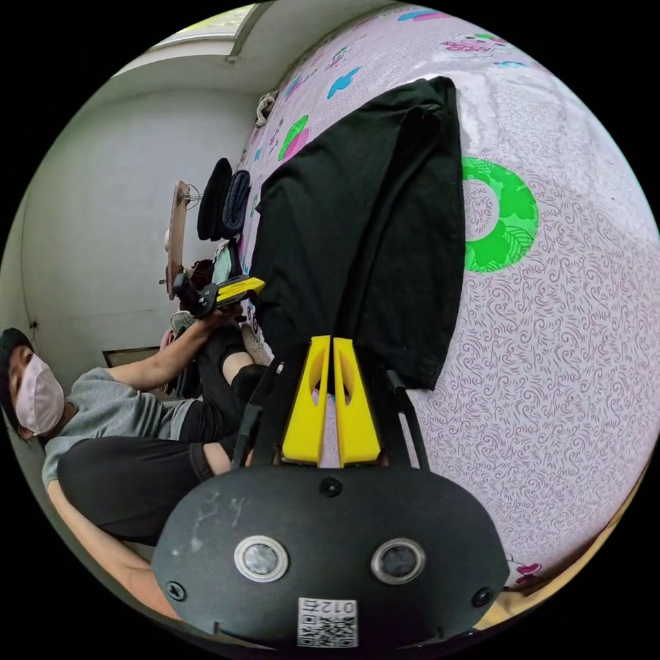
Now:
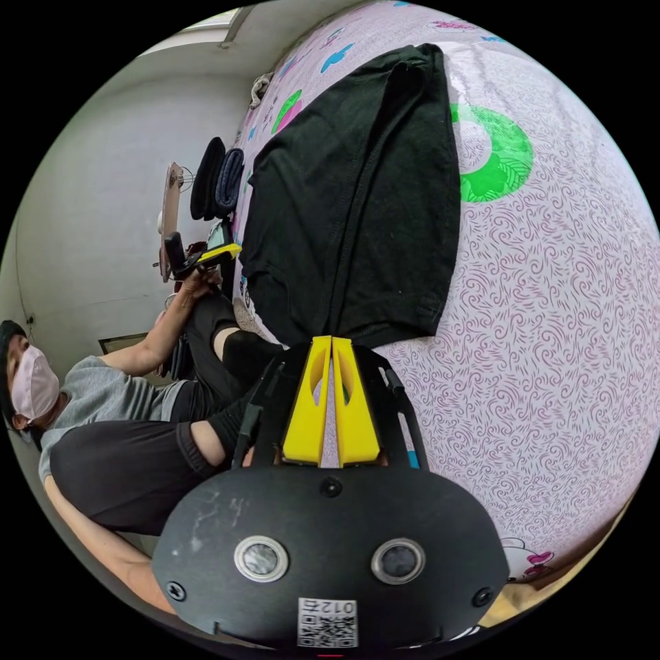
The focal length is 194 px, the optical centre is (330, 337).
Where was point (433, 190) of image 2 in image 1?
[439, 257]
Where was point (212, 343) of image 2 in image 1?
[220, 366]
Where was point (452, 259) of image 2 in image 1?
[451, 326]
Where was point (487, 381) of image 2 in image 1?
[475, 428]
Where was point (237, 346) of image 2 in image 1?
[249, 377]
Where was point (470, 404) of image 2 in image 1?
[461, 445]
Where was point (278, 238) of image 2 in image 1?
[287, 273]
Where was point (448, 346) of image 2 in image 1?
[444, 398]
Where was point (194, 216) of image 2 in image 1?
[201, 237]
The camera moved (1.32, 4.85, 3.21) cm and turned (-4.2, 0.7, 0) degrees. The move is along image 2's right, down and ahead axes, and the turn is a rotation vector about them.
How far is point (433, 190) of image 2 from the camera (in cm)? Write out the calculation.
In image 1: (439, 257)
Lens distortion: too large to triangulate
Depth ≈ 15.2 cm
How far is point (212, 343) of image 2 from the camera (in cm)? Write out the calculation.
In image 1: (220, 366)
Lens distortion: too large to triangulate
Depth ≈ 75.2 cm
